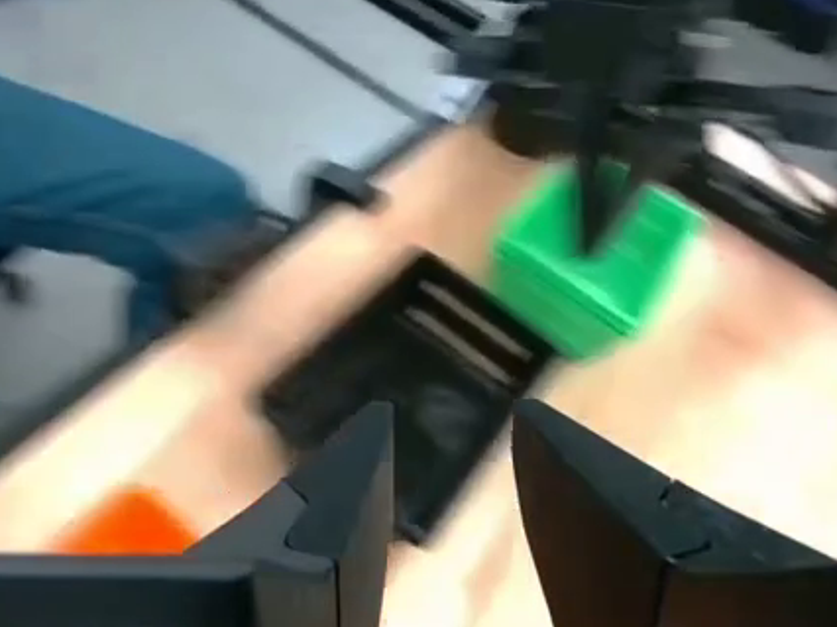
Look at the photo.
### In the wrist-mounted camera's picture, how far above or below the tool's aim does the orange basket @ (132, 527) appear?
12 centimeters down

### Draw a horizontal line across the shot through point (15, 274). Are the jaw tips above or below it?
below

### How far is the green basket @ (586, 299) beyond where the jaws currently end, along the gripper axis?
~29 centimeters

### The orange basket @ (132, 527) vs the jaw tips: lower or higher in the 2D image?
lower

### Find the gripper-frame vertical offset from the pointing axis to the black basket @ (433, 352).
11 centimeters down

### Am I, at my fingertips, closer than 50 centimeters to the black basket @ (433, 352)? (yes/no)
yes

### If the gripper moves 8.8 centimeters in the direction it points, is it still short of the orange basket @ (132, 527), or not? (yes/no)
yes

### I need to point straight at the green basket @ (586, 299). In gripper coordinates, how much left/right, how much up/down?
11 centimeters right, 7 centimeters down

